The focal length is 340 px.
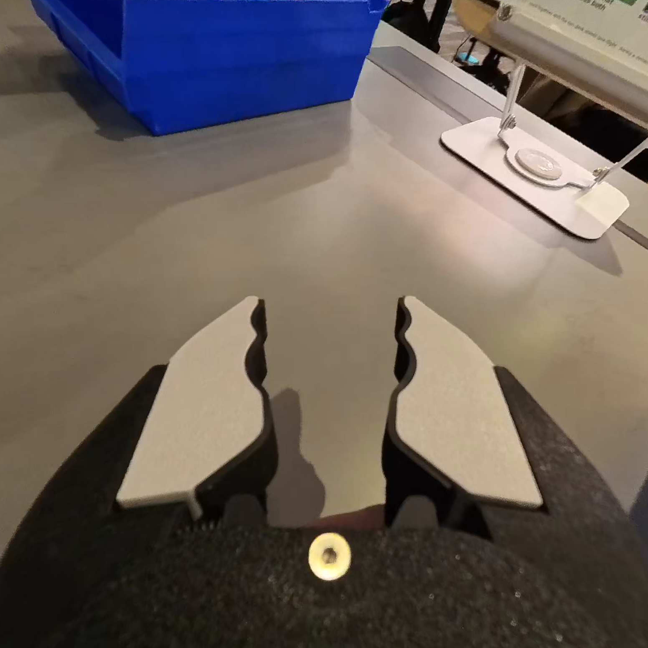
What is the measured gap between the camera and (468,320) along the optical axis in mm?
263

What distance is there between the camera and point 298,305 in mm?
241

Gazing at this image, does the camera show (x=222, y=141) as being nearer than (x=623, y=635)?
No

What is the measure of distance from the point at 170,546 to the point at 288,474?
0.135 metres

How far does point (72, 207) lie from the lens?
252mm

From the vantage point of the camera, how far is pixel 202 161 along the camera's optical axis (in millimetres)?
312

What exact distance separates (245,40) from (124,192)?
173mm

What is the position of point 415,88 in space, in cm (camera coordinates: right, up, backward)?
(14.2, 36.5, -51.0)

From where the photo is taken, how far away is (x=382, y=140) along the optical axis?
398mm

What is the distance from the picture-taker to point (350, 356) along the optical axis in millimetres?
225

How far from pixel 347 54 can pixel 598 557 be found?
47.5 centimetres

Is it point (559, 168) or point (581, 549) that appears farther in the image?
point (559, 168)

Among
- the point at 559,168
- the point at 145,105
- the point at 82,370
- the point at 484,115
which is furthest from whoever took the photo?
the point at 484,115

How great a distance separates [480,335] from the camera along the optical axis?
0.257 metres

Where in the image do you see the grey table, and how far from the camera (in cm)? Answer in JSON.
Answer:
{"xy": [150, 227], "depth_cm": 25.5}

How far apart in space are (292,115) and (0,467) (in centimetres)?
40.3

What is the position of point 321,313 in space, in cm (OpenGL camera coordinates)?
(-0.1, 0.9, -24.1)

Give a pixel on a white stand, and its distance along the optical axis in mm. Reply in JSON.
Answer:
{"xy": [539, 175], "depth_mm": 405}

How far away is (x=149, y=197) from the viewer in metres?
0.273
